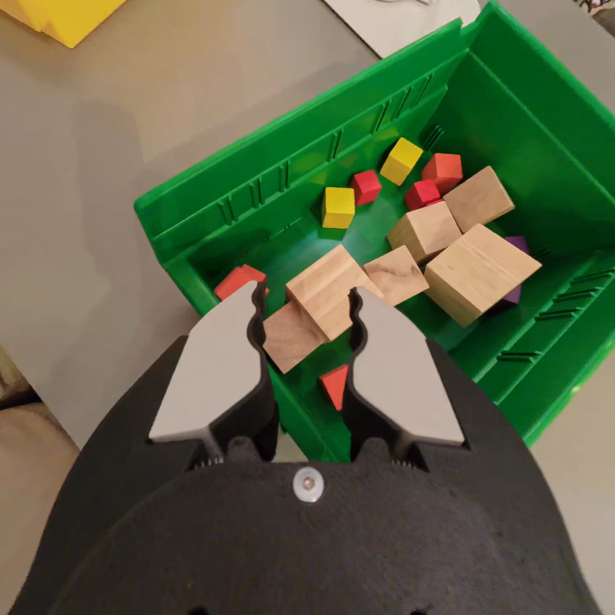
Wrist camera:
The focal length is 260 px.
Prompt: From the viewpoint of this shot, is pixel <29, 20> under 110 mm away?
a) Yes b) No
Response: b

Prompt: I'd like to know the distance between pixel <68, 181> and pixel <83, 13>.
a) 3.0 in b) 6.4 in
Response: b

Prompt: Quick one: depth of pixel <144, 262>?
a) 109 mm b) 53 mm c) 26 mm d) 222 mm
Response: d

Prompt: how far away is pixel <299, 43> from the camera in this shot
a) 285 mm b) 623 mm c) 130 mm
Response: a

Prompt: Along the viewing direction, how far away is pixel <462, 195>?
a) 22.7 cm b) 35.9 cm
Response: a

